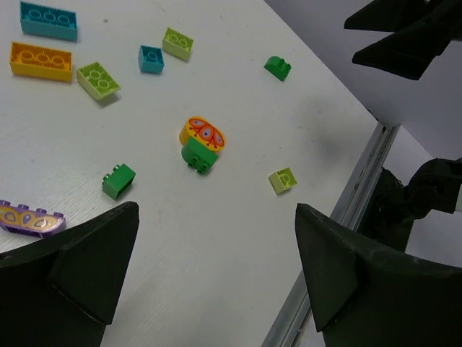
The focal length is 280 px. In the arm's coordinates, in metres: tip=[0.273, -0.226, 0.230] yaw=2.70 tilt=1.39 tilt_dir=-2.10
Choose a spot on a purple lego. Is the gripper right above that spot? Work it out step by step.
Purple lego: pixel (18, 220)
Going straight down, the gripper lands at: (138, 269)
Error right in the picture ≈ -0.123 m
Error up in the picture ≈ 0.030 m
Picture right, in the arm's axes = (cos(yaw), sin(yaw)) = (cos(2.70), sin(2.70)) = (-0.904, 0.427)
Picture up, in the arm's axes = (-sin(yaw), cos(yaw)) = (-0.427, -0.904)
Move = error right × picture right + error up × picture up = -0.123 × (-0.904, 0.427) + 0.030 × (-0.427, -0.904) = (0.098, -0.080) m
Target = tip + move = (0.273, -0.226) + (0.098, -0.080) = (0.371, -0.306) m
Length of the move = √(0.098² + (-0.080)²) = 0.127 m
Lined up (within 0.02 m)? 0.127 ≥ 0.02, so no
